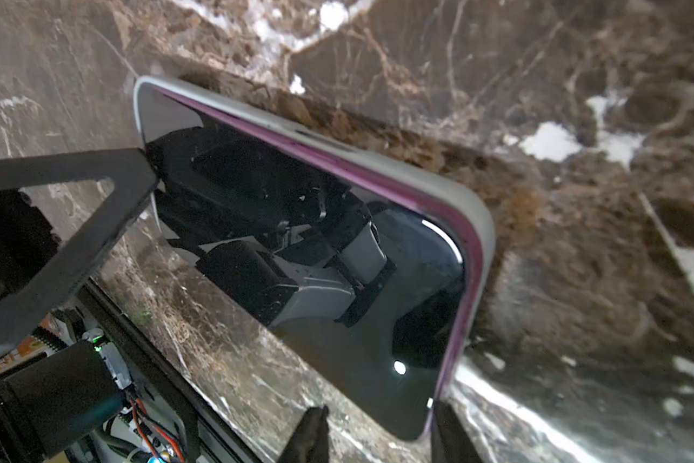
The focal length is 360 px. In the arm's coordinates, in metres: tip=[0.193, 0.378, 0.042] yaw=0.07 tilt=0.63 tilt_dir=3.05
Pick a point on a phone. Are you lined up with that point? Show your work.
Phone: at (345, 243)
Spot straight below the gripper: (401, 391)
Gap right in the image ~ -0.017 m
Gap up in the image ~ 0.039 m
Image right, in the arm's axes = (cos(yaw), sin(yaw)) = (cos(0.07), sin(0.07)) = (0.998, 0.070)
Image up, in the arm's axes = (-sin(yaw), cos(yaw)) = (-0.070, 0.998)
Move = gap right * image right + gap up * image up = -0.017 * (0.998, 0.070) + 0.039 * (-0.070, 0.998) = (-0.020, 0.038) m
Target = tip + move = (0.193, 0.378) + (-0.020, 0.038) = (0.173, 0.416) m
Distance to move = sqrt((-0.020)**2 + 0.038**2) = 0.043 m
Lined up (within 0.02 m)? 0.043 >= 0.02, so no
